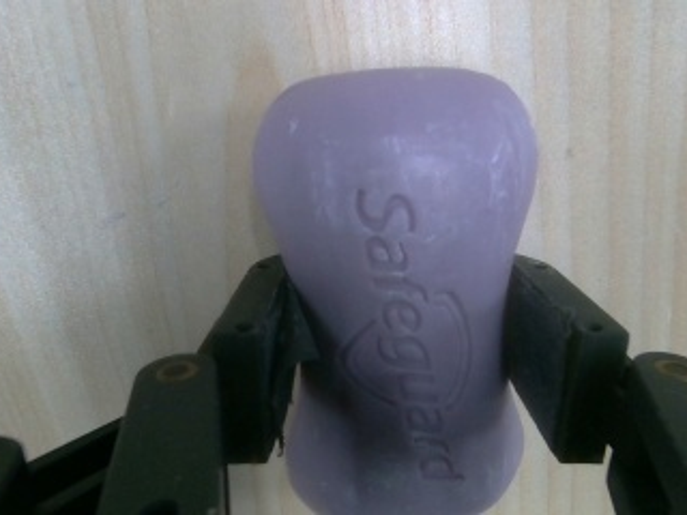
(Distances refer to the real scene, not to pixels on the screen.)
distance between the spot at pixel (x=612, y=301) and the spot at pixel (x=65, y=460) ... 12 cm.
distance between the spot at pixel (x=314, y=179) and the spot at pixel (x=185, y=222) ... 4 cm.
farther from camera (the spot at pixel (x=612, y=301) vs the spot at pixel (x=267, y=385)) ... The spot at pixel (x=612, y=301).
